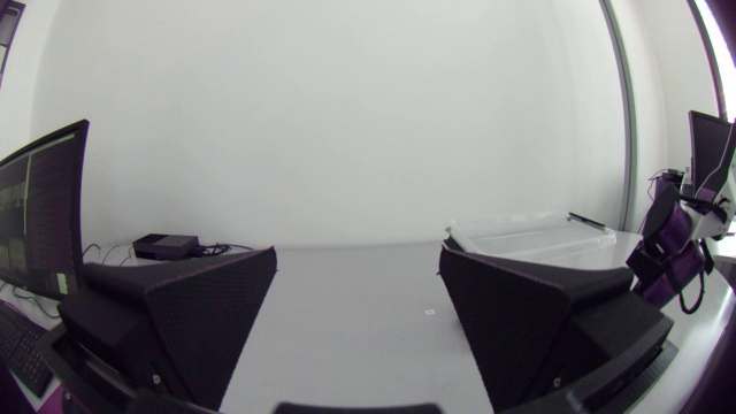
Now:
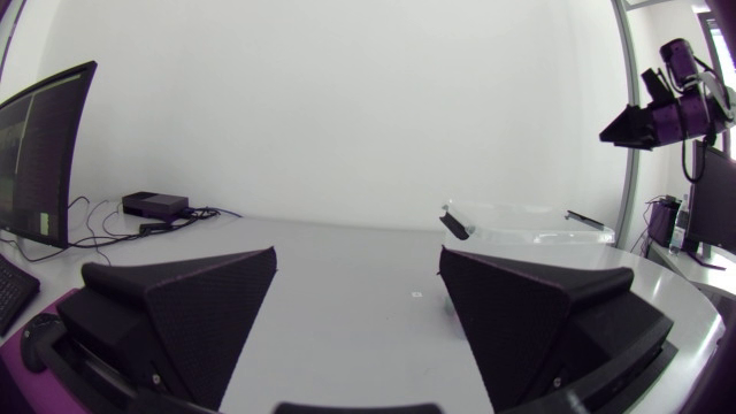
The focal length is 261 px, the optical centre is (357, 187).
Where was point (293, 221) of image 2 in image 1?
[303, 248]
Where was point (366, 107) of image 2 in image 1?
[360, 129]
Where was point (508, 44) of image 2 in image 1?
[493, 43]
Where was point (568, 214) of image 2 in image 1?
[570, 216]
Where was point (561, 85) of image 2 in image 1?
[551, 77]
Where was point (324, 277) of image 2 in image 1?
[339, 304]
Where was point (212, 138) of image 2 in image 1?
[213, 176]
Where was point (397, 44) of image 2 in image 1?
[382, 61]
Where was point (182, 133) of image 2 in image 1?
[183, 174]
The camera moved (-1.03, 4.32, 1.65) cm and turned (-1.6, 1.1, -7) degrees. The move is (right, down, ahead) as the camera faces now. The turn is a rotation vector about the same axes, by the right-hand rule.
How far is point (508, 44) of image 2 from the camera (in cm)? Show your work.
Match in image 1: (493, 43)
Lens distortion: too large to triangulate
Estimated depth ≈ 72.9 cm
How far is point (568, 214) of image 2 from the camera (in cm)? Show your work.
Match in image 1: (570, 216)
Lens distortion: too large to triangulate
Estimated depth ≈ 38.4 cm
